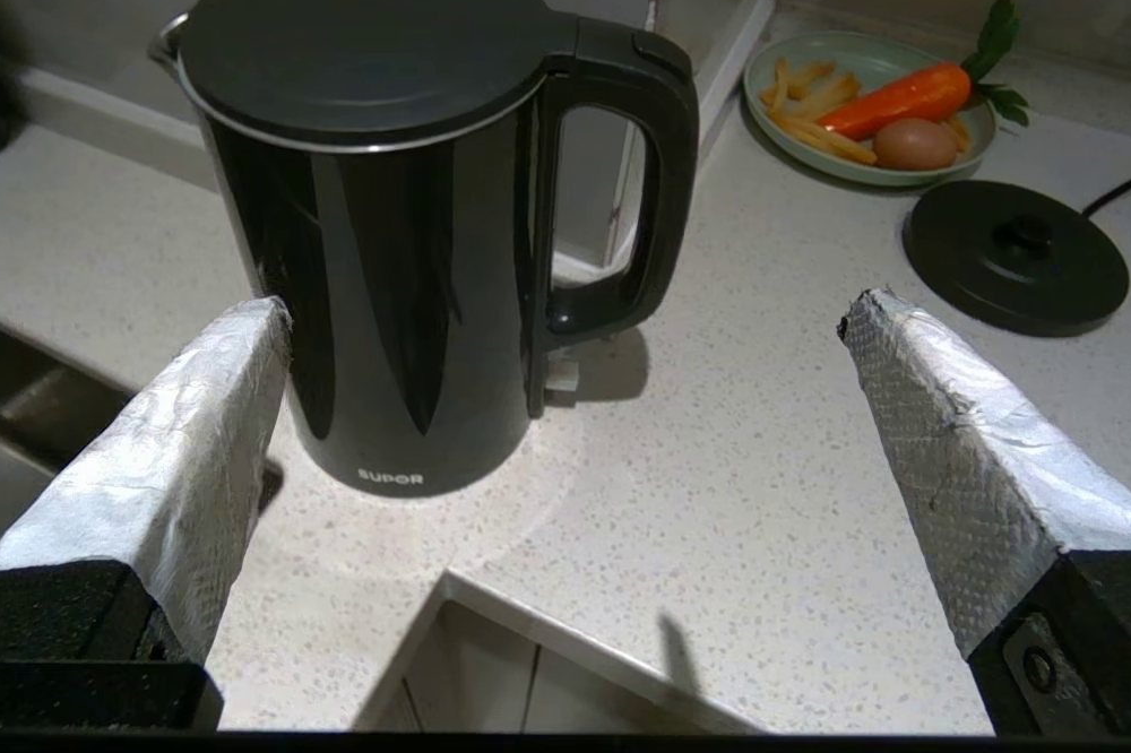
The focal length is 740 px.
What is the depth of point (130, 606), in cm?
7.2
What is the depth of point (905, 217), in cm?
53.7
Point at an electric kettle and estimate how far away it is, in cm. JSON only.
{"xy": [395, 245], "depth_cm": 26.0}
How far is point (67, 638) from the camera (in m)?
0.065
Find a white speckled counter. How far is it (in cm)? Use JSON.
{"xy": [684, 482], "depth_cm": 40.1}
